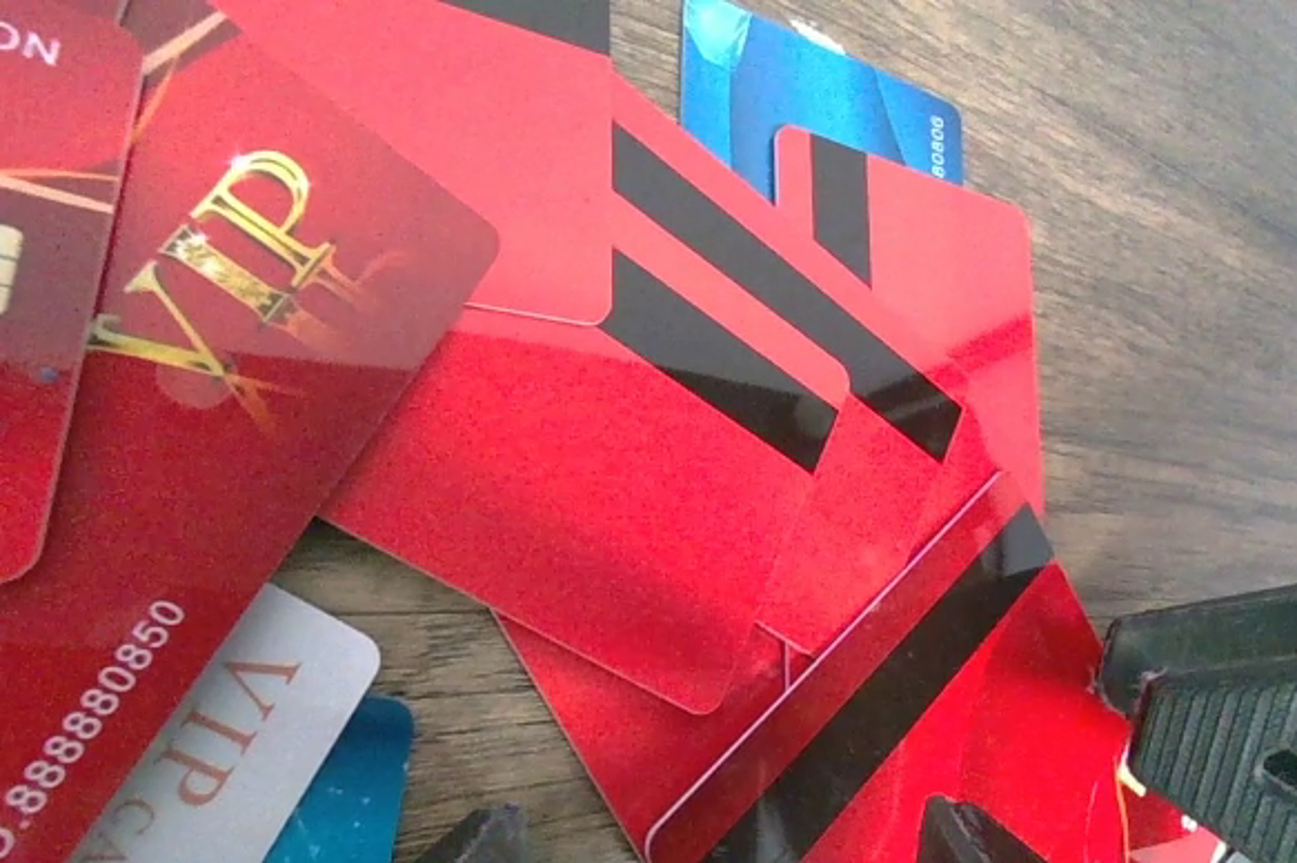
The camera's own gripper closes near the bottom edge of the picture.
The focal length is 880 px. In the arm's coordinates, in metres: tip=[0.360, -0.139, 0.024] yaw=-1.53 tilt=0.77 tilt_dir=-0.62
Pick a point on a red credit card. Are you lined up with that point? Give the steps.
Red credit card: at (72, 65)
Where the gripper would land if lowered straight down: (668, 838)
Gap right in the image ≈ -0.065 m
Gap up in the image ≈ 0.077 m
Image right, in the arm's axes = (cos(yaw), sin(yaw)) = (cos(-1.53), sin(-1.53)) = (0.041, -0.999)
Image up, in the arm's axes = (-sin(yaw), cos(yaw)) = (0.999, 0.041)
Move = gap right * image right + gap up * image up = -0.065 * (0.041, -0.999) + 0.077 * (0.999, 0.041) = (0.074, 0.068) m
New position = tip + move = (0.360, -0.139) + (0.074, 0.068) = (0.434, -0.071) m
Distance to move = sqrt(0.074^2 + 0.068^2) = 0.100 m
Lined up (within 0.02 m)? 0.100 >= 0.02, so no
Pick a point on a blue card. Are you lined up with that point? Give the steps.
Blue card: at (759, 78)
Where the gripper would land if lowered straight down: (668, 838)
Gap right in the image ≈ 0.014 m
Gap up in the image ≈ 0.107 m
Image right, in the arm's axes = (cos(yaw), sin(yaw)) = (cos(-1.53), sin(-1.53)) = (0.041, -0.999)
Image up, in the arm's axes = (-sin(yaw), cos(yaw)) = (0.999, 0.041)
Move = gap right * image right + gap up * image up = 0.014 * (0.041, -0.999) + 0.107 * (0.999, 0.041) = (0.107, -0.010) m
New position = tip + move = (0.360, -0.139) + (0.107, -0.010) = (0.467, -0.149) m
Distance to move = sqrt(0.107^2 + (-0.010)^2) = 0.107 m
Lined up (within 0.02 m)? 0.107 >= 0.02, so no
